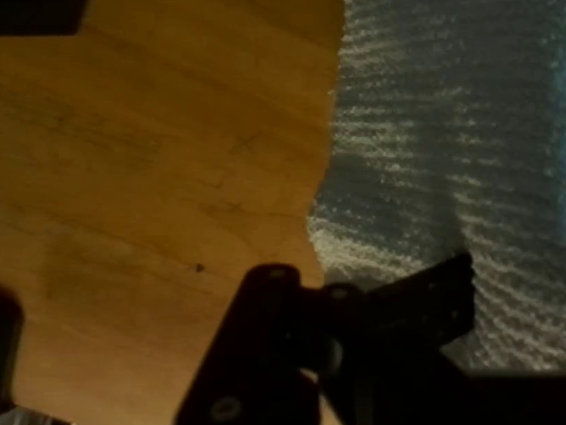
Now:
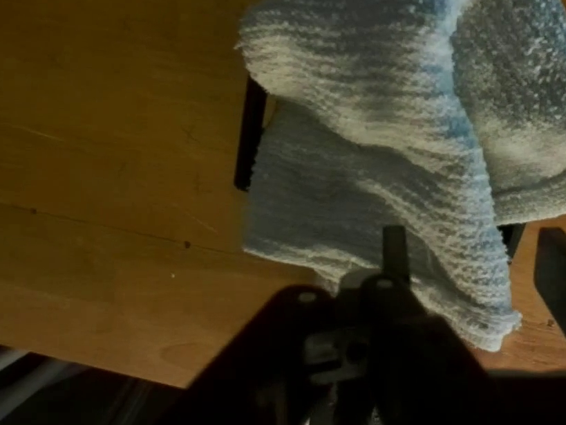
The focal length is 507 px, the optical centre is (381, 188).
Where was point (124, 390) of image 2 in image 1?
out of view
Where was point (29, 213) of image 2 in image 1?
out of view
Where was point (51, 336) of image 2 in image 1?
out of view
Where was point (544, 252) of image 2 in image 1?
on the gripper
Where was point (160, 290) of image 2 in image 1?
out of view
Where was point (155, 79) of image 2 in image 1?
out of view
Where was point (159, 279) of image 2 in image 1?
out of view
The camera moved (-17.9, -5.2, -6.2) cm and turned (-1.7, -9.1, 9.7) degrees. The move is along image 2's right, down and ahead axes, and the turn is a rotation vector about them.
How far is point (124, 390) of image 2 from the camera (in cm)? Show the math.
Match in image 1: out of view, so can't triangulate
Estimated depth ≈ 97.0 cm
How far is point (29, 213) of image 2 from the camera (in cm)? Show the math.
Match in image 1: out of view, so can't triangulate
Estimated depth ≈ 42.5 cm
